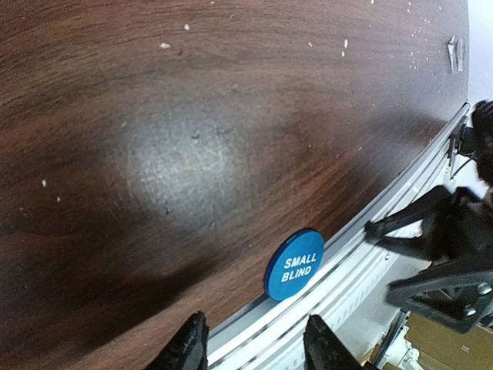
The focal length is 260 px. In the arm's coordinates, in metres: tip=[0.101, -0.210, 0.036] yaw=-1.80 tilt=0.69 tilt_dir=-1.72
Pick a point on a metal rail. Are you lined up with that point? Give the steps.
Metal rail: pixel (362, 254)
Spot straight below the gripper: (213, 285)
Gap right in the picture ≈ 0.156 m
Gap up in the picture ≈ -0.054 m (as if seen from straight overhead; perspective puts the point's pixel above the landing spot)
Picture right, in the arm's axes = (cos(yaw), sin(yaw)) = (cos(-1.80), sin(-1.80)) = (-0.227, -0.974)
Picture up, in the arm's axes = (-sin(yaw), cos(yaw)) = (0.974, -0.227)
Move = gap right × picture right + gap up × picture up = 0.156 × (-0.227, -0.974) + (-0.054) × (0.974, -0.227) = (-0.088, -0.140) m
Target = tip + move = (0.101, -0.210) + (-0.088, -0.140) = (0.013, -0.350) m
Distance to move = √((-0.088)² + (-0.140)²) = 0.165 m
Lined up (within 0.02 m)? 0.165 ≥ 0.02, so no
